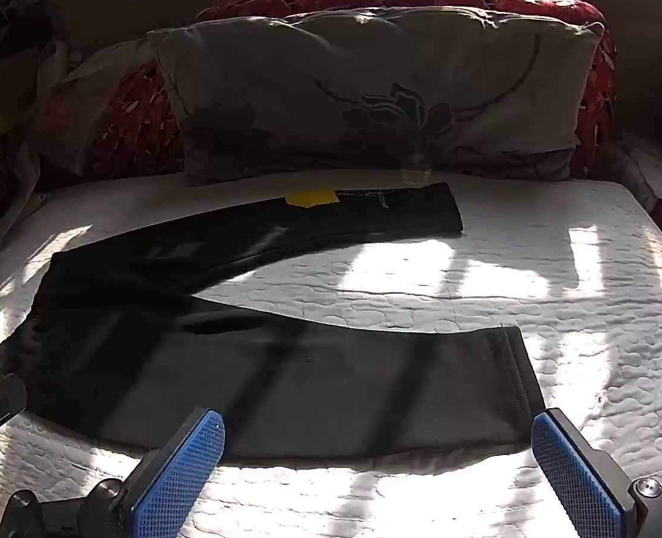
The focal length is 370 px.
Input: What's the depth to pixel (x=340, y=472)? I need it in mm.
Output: 225
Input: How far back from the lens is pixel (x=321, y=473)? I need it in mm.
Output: 226
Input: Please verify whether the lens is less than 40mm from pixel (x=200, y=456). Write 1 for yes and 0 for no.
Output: 0
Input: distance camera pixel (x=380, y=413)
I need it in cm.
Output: 25.1
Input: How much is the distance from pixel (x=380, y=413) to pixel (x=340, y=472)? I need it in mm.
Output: 53
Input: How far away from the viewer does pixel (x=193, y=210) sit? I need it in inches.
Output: 19.8
